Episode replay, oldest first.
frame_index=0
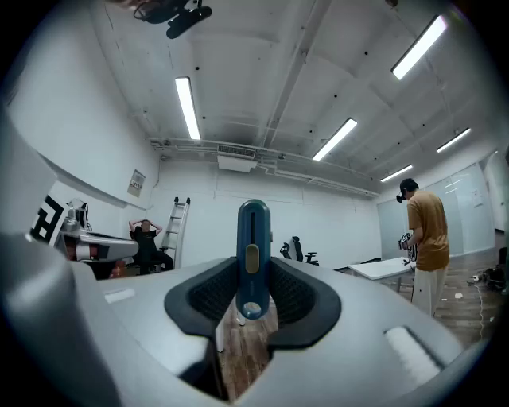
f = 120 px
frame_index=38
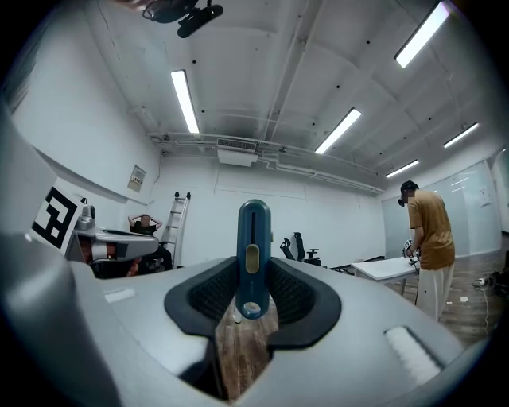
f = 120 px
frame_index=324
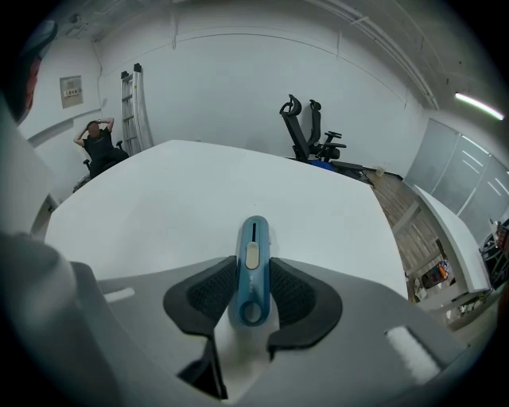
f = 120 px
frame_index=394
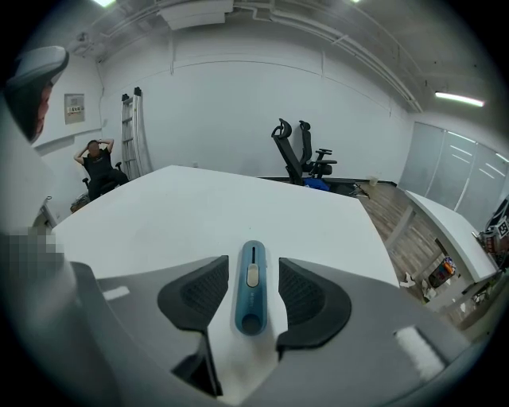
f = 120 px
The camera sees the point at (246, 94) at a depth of 10.3 ft.
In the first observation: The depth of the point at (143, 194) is 17.0 ft.
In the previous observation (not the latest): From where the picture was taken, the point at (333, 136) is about 9.4 ft away.
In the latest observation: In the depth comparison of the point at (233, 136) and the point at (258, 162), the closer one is the point at (233, 136).
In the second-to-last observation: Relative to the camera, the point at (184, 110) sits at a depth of 10.3 ft.
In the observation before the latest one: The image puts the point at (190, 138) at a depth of 12.6 ft.
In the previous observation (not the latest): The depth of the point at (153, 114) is 9.9 ft.
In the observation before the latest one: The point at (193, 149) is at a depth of 1.7 ft.
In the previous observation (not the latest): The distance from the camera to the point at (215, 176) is 1.1 ft.
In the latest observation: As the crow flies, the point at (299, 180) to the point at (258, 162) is 9.9 ft.
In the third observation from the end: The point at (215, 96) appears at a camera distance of 12.1 ft.
